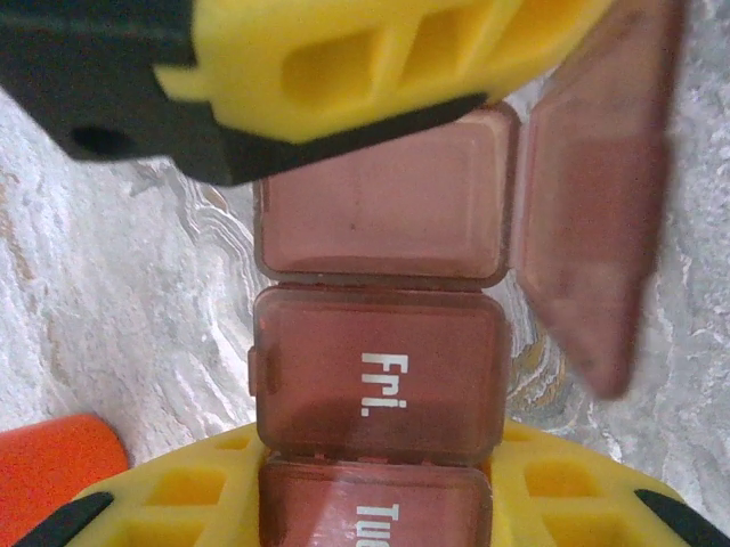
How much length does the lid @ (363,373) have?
~39 millimetres

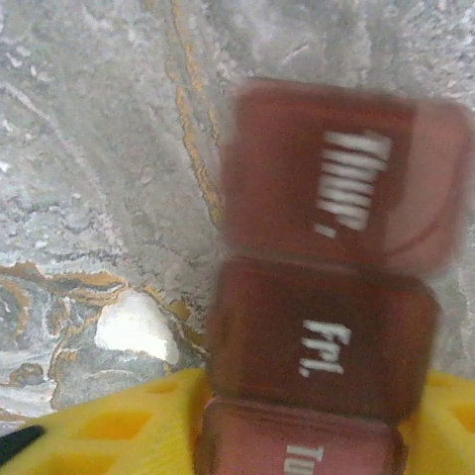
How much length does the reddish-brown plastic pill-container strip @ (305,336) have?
~40 millimetres

